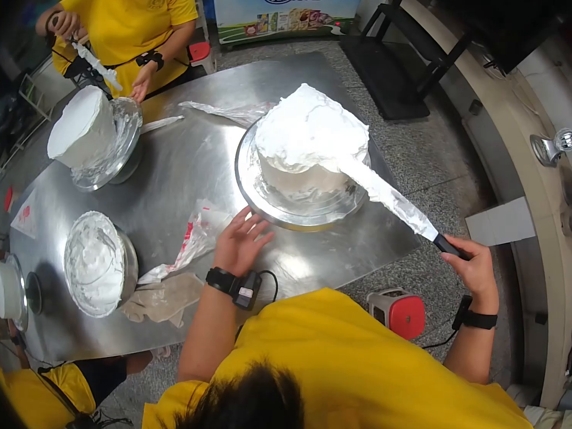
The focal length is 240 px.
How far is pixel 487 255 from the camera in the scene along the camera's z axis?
264 mm

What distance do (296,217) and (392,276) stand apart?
1.10m

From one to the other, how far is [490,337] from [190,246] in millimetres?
640

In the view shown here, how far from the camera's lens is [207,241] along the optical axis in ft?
1.74

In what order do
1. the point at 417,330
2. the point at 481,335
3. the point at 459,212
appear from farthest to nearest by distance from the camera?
the point at 459,212 → the point at 417,330 → the point at 481,335

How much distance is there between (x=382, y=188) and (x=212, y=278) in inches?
12.80

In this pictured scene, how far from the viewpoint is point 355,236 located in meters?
0.58

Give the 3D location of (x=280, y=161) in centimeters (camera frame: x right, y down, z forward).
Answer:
(-1.0, -8.2, 35.8)

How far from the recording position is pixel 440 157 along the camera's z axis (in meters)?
1.46

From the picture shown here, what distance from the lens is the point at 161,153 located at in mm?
616

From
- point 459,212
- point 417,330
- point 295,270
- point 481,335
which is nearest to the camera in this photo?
point 481,335

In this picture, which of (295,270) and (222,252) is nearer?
(222,252)

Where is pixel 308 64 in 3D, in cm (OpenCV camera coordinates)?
(6.4, -52.6, 70.5)

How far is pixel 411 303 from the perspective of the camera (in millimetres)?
984

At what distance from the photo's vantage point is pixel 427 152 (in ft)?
4.83

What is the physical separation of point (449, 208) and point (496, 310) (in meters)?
1.42

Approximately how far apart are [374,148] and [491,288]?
50.6 cm

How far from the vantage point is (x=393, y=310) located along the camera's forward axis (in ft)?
3.31

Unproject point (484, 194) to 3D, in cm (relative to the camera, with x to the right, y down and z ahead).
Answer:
(162.5, -16.6, 142.2)

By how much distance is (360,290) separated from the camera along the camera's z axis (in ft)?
4.22

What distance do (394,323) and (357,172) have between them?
3.257ft

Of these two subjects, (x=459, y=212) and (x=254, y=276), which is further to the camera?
(x=459, y=212)
